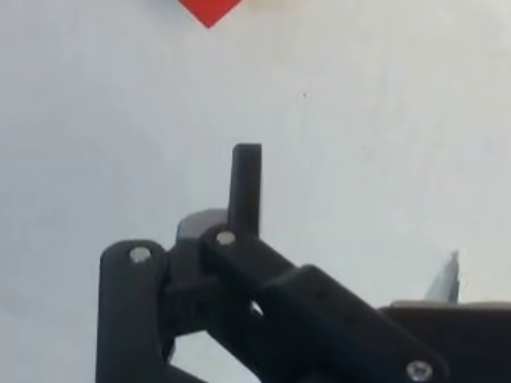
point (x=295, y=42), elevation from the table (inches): 0
